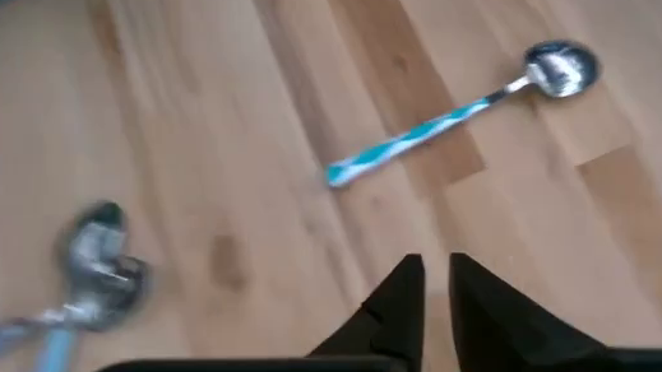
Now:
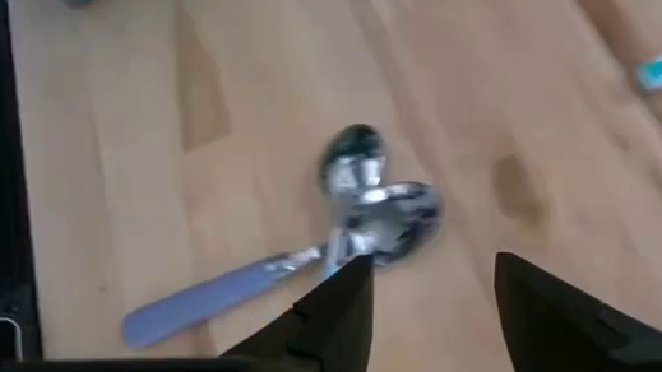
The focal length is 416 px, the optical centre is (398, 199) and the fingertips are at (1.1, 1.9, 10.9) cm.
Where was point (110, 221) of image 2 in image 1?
out of view
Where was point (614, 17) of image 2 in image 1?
[320, 124]
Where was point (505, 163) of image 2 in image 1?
[222, 243]
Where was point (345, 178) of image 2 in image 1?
[87, 250]
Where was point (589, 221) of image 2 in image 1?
[277, 291]
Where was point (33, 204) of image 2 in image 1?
out of view
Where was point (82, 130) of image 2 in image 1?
out of view
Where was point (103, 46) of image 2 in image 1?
out of view
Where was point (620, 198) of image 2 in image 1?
[303, 272]
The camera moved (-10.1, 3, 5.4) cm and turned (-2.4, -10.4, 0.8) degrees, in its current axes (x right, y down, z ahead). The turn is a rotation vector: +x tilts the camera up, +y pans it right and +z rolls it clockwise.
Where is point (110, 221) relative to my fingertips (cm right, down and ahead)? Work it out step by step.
Match in image 1: out of view, so can't triangulate
Depth by eye ≈ 22.2 cm
Right of the camera ≈ -15.6 cm
Down from the camera ≈ 1.2 cm
Offset = (right, down, depth) − fingertips = (-15.6, 1.2, 22.2) − (1.1, 1.9, 10.9) = (-16.7, -0.7, 11.3) cm
Between the fingers? no
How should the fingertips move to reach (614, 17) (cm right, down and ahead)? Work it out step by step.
Match in image 1: (320, 124)
Lens distortion: small
Without the rotation = (320, 124) rotated by (2.4, 10.4, -0.8) degrees = (395, 108)
Disparity in x = 395 − 614 = -219 px
Pixels from centre = 395 − 398 = -3 px
Depth = (focal length × move right − pixels from centre × move ahead) ÷ disparity = (416 × (-10.1) − (-3) × 5.4) ÷ (-219) = (-4201.6 − (-16.2)) ÷ (-219) = -4185.4 ÷ (-219) = 19.1 cm
Right of the camera ≈ 10.0 cm
Down from the camera ≈ -8.5 cm
Offset = (right, down, depth) − fingertips = (10.0, -8.5, 19.1) − (1.1, 1.9, 10.9) = (8.9, -10.4, 8.2) cm
Between the fingers? no
